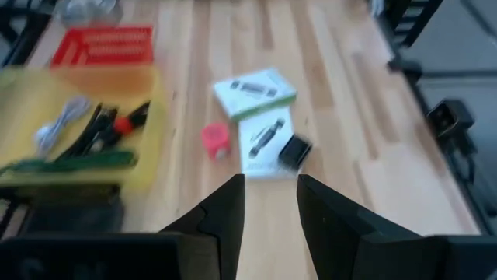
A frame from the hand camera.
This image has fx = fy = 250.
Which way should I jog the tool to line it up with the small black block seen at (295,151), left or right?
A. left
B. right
B
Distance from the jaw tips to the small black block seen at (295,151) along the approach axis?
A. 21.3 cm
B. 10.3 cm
A
